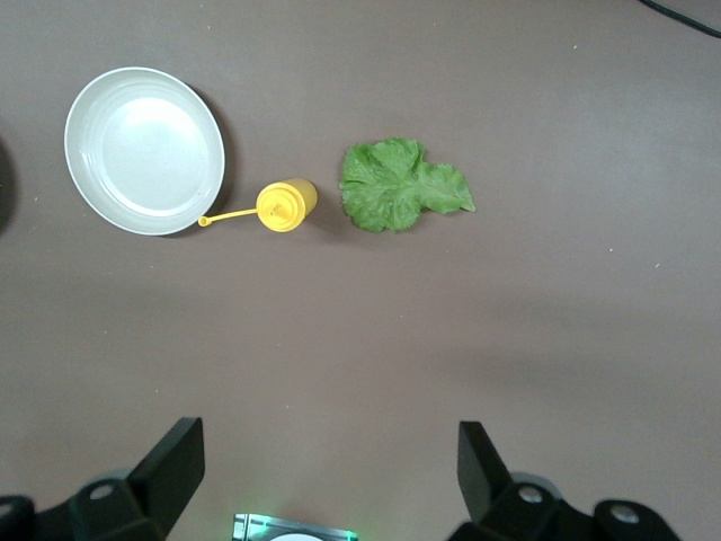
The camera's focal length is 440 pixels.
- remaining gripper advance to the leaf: 39 cm
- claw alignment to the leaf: right by 5 cm; up by 12 cm
